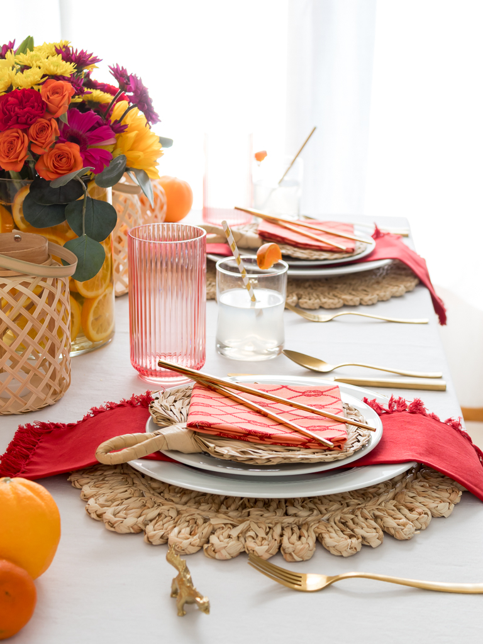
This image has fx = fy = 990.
The distance from the camera to the gold chopstick @ <254, 392> comes out to 94.0 cm.
The distance from the coral patterned napkin @ <264, 427> to the gold chopstick @ <254, 392> is 6.0 cm.
Of the woven round placemat @ <265, 515> and the gold knife @ <383, 383>, the more distant from the viewpoint is the gold knife.
